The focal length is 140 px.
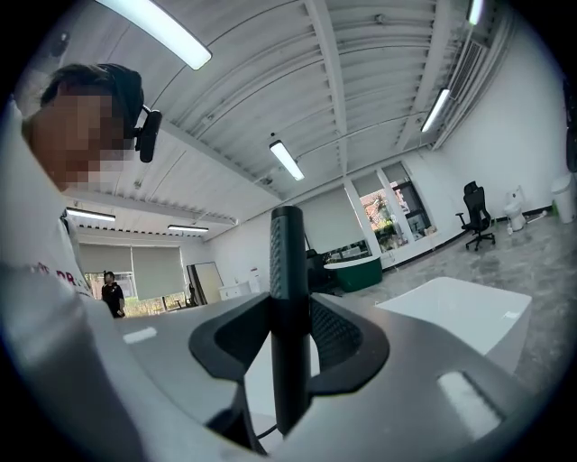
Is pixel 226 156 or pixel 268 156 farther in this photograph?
pixel 268 156

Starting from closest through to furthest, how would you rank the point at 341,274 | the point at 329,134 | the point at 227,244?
the point at 329,134, the point at 341,274, the point at 227,244

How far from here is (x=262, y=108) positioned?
1.31 m

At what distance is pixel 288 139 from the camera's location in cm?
194.2

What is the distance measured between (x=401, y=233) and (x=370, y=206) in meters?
1.06

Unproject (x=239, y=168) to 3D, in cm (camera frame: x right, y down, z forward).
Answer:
(-93.2, -103.9, 217.2)

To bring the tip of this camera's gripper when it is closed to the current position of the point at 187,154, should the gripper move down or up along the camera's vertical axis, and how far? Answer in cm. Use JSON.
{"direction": "up", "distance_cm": 109.0}

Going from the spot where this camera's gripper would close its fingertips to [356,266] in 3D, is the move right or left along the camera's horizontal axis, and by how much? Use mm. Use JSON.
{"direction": "right", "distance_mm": 1266}

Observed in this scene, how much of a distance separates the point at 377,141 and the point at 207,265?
20.509 feet

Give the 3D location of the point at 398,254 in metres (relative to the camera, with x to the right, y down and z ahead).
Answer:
(2.542, 0.654, 2.727)

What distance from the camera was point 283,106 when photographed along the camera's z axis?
1353 mm

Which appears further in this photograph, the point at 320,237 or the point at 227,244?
the point at 227,244

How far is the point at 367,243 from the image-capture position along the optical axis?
10.537 ft

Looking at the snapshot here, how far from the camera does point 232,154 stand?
1.86m

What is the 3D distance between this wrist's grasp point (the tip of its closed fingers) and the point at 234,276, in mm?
4923

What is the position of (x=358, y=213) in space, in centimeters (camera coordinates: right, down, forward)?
(165.4, -35.8, 321.1)

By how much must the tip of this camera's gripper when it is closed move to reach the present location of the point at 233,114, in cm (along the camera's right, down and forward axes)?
(-70.0, -139.8, 114.4)

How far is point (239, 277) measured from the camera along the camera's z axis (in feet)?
13.90

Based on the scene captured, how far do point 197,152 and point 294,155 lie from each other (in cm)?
163.2

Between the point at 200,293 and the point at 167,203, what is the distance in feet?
10.26

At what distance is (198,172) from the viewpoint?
1.92 m

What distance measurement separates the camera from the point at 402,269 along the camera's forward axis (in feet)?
8.05

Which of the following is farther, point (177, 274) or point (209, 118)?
point (177, 274)

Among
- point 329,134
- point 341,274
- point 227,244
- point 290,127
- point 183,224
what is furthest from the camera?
point 227,244

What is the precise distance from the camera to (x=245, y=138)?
65.67 inches

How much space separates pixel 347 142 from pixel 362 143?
439 millimetres

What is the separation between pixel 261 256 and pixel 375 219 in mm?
3352
